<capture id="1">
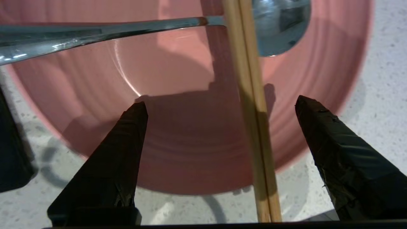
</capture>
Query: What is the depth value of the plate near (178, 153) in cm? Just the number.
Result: 13.7
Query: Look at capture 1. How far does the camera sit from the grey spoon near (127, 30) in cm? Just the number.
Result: 10.9
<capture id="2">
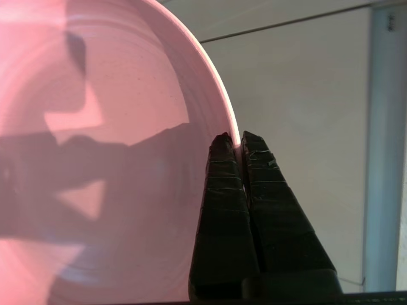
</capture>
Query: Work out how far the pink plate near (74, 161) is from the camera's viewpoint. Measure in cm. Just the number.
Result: 19.2
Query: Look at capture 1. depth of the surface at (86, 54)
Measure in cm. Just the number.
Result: 11.8
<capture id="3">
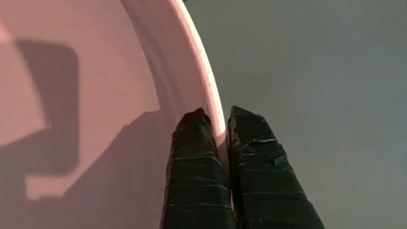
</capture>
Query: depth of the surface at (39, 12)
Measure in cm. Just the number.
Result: 17.2
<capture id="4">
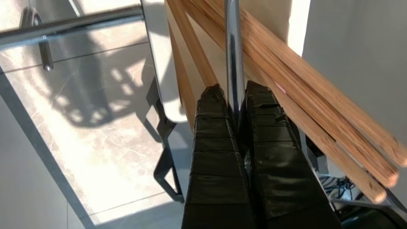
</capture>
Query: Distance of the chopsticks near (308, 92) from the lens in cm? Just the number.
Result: 15.9
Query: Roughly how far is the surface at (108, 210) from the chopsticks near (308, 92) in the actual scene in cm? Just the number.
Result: 112.2
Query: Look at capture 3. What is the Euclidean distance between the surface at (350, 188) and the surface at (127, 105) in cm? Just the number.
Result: 21.9
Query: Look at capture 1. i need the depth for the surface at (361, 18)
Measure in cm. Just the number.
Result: 12.1
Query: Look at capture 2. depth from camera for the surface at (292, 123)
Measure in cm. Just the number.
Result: 30.9
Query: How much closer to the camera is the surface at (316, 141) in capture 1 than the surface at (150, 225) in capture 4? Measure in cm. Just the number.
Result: 120.8
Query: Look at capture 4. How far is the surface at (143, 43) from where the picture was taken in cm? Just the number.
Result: 76.9
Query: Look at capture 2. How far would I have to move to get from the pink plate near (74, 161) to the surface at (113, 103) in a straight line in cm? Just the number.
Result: 5.0
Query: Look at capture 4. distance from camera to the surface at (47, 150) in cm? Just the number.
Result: 88.4
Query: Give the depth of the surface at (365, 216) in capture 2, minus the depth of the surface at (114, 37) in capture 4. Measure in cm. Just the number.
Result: -45.2
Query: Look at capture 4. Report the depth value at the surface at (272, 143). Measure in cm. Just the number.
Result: 9.9
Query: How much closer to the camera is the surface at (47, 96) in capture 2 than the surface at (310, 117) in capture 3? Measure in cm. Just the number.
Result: 14.9
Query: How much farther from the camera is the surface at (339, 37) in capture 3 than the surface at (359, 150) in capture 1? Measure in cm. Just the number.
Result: 23.9
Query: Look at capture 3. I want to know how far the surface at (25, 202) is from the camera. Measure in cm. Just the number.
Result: 17.7
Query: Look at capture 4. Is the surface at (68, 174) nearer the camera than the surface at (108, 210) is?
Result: Yes
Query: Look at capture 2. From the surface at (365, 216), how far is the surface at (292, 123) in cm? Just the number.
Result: 12.6
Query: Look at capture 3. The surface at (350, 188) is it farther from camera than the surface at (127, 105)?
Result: Yes
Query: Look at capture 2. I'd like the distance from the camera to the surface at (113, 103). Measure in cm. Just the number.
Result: 18.0
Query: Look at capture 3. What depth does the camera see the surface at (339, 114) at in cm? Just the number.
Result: 32.5
